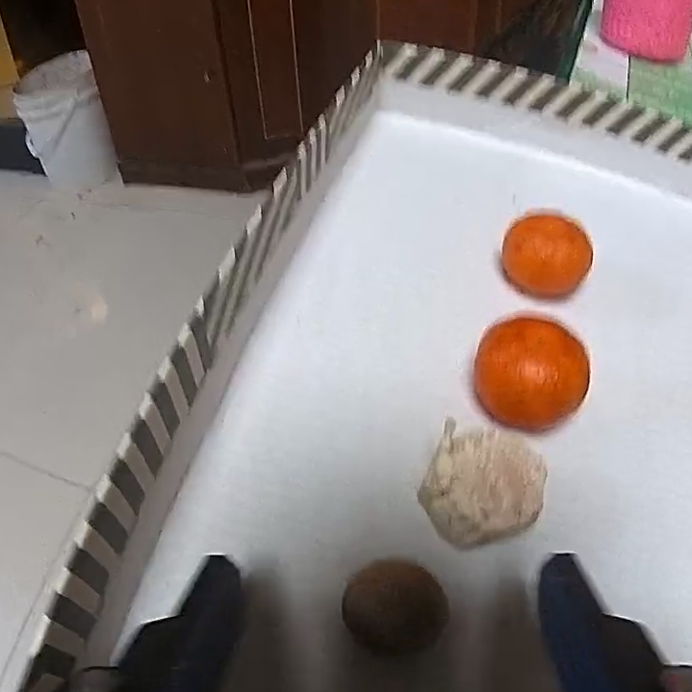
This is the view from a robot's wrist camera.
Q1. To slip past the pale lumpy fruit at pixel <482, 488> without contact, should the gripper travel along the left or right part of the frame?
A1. Left.

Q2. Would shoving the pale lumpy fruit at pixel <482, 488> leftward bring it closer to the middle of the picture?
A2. Yes.

